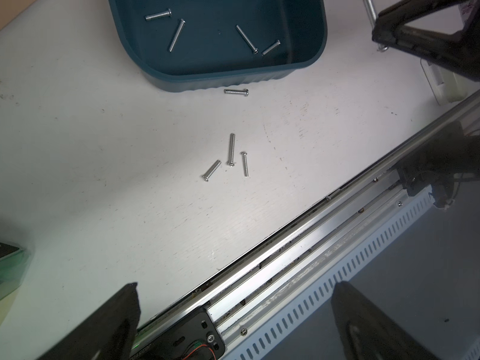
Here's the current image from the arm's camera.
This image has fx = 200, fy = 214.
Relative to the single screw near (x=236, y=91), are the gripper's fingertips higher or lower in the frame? Lower.
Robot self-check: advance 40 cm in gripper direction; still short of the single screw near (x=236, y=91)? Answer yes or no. No.
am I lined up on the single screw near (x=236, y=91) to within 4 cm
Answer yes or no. No.
